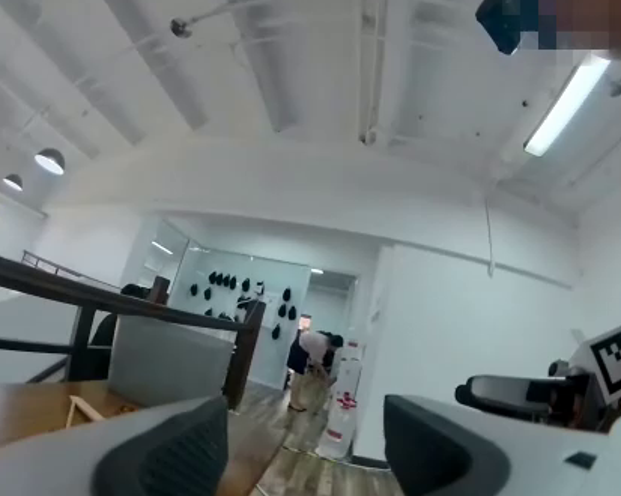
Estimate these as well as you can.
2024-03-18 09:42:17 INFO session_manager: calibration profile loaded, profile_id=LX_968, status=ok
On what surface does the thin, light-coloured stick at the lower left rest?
On a brown wooden surface
Distance of the spot @ (170, 359) relative to the spot at pixel (152, 385) (metres)?
0.10 m.
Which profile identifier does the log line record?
The log line records the profile identifier LX_968.
What's the depth of the spot @ (170, 359) in this frame (metres)?
0.50 m.
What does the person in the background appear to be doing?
Bending over towards something low
Based on this photo, what's the distance between the spot at pixel (352, 304) and the spot at pixel (208, 170) (metres)?
3.14 m.
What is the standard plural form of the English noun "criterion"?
The standard plural form of "criterion" is "criteria".
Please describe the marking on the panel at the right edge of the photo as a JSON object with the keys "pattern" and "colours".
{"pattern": "blocky square marker", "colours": ["black", "white"]}
What is the distance between the camera and the spot at pixel (106, 266) (metres)?
2.91 m.
